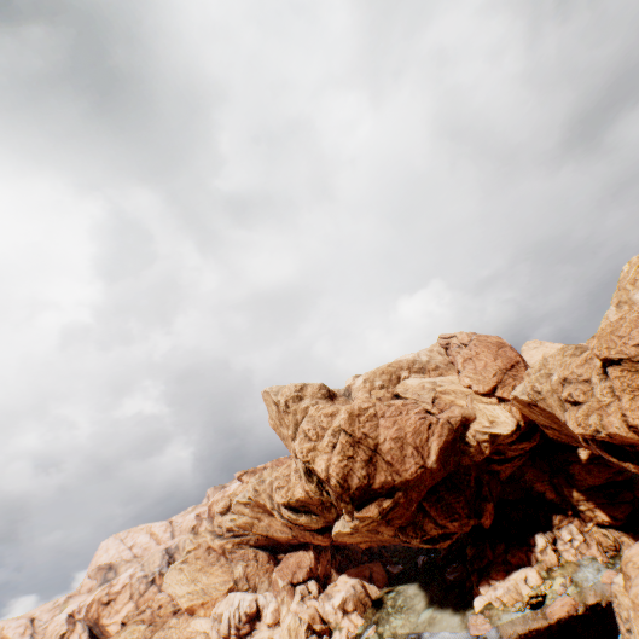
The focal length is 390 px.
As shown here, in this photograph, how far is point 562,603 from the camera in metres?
47.7

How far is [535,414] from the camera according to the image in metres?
52.7

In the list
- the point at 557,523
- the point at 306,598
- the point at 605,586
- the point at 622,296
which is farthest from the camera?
the point at 306,598

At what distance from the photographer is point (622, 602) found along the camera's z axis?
103 ft

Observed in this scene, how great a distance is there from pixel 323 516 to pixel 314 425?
2466 cm

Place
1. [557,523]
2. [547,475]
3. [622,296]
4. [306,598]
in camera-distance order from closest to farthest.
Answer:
[622,296] < [557,523] < [547,475] < [306,598]

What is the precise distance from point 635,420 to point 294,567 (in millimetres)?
69384

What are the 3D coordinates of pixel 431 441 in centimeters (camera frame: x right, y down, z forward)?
(1539, 1676, 5169)

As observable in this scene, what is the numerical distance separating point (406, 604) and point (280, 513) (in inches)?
1086

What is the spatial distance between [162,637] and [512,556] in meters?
71.3

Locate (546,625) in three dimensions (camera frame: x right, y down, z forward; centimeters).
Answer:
(2752, 3705, 4505)

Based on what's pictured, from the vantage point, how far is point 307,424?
58379 millimetres

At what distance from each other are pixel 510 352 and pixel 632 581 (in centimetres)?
3953

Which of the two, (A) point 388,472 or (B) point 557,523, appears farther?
(B) point 557,523

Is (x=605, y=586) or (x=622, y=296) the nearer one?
(x=622, y=296)

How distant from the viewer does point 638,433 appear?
31.0 metres

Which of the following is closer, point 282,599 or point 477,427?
point 477,427

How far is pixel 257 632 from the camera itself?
242 feet

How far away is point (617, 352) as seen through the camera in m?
33.1

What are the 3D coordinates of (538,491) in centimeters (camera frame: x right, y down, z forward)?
(3767, 2966, 6449)

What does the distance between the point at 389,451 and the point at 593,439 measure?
2365 centimetres

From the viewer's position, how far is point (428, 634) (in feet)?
187

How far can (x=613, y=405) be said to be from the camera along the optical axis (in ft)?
110
